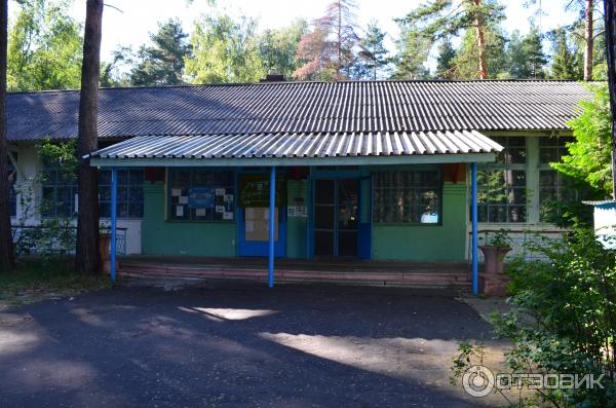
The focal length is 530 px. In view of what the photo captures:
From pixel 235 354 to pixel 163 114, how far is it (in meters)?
9.96

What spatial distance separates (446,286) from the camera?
31.8 feet

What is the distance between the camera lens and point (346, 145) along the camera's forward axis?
9.95 meters

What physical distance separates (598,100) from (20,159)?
1362 cm

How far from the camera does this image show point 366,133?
1149cm

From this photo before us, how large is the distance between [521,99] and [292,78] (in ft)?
89.9

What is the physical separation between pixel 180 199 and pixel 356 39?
24.8 meters

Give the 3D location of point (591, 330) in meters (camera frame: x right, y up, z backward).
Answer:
(1.93, -0.86, -3.58)

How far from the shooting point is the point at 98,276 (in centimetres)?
1027

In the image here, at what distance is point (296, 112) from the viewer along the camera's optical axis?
1351 cm

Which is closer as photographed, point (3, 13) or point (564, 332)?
point (564, 332)

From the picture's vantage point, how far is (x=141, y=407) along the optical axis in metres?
4.18

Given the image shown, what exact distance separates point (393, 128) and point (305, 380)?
778 cm

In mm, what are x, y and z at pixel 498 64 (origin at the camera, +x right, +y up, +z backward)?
(14078, 10321, -38844)

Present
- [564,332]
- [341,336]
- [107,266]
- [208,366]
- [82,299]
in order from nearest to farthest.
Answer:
[564,332], [208,366], [341,336], [82,299], [107,266]

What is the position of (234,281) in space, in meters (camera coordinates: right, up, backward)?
(-1.44, -1.51, -10.33)

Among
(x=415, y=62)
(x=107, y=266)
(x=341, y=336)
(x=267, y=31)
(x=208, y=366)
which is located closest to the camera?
(x=208, y=366)

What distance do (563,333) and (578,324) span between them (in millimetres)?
119

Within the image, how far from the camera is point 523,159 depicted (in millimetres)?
12164

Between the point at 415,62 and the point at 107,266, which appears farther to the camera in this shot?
the point at 415,62

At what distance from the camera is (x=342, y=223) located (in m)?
12.4

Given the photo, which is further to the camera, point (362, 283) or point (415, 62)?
point (415, 62)

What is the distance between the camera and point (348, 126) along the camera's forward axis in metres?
12.0
